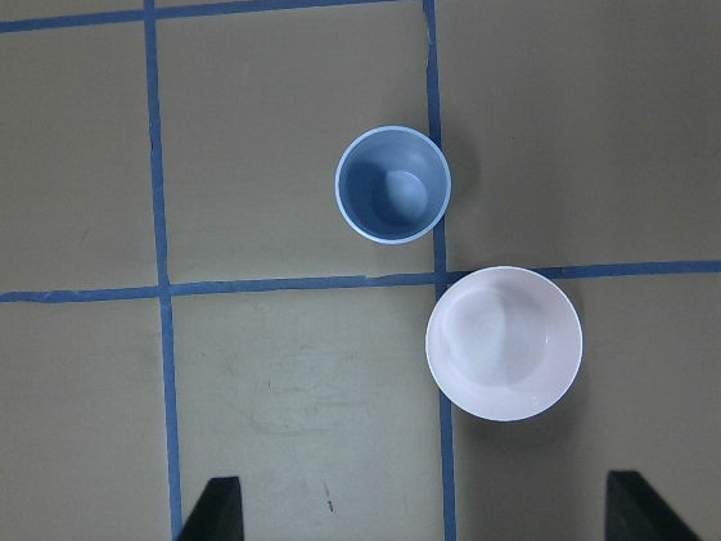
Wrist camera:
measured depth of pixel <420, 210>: 19.6 inches
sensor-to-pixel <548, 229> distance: 19.3 inches
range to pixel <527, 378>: 19.1 inches
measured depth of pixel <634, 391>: 19.2 inches
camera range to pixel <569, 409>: 19.4 inches
